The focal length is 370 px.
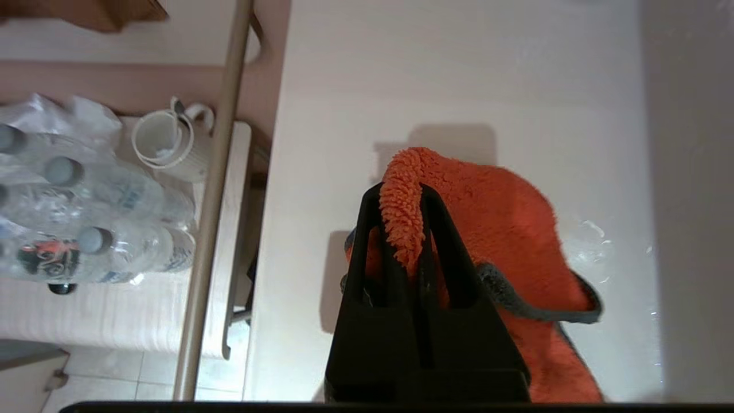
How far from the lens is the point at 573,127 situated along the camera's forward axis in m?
0.220

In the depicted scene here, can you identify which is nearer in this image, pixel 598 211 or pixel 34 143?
pixel 598 211

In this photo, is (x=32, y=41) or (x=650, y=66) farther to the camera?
(x=32, y=41)

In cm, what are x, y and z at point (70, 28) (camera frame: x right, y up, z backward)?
(-33.6, 21.1, -42.3)

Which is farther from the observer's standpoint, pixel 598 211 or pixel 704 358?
pixel 598 211

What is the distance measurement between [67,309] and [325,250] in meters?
0.673

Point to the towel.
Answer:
(493, 229)

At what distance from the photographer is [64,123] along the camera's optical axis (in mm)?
702

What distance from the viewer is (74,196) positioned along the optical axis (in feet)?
1.473

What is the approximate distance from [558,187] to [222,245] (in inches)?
21.77

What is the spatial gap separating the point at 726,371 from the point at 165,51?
57.3 cm

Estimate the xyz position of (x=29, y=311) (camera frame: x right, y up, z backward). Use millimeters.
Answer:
(-585, -170, -649)

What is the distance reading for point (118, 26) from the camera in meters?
0.364

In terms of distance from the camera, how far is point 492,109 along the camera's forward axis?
22.4 cm

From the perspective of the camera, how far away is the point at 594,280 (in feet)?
0.669

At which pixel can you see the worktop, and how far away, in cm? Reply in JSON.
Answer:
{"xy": [459, 74], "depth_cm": 23.0}

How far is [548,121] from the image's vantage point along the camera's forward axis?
22.1cm

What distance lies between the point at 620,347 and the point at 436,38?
207 mm

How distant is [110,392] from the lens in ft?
3.345
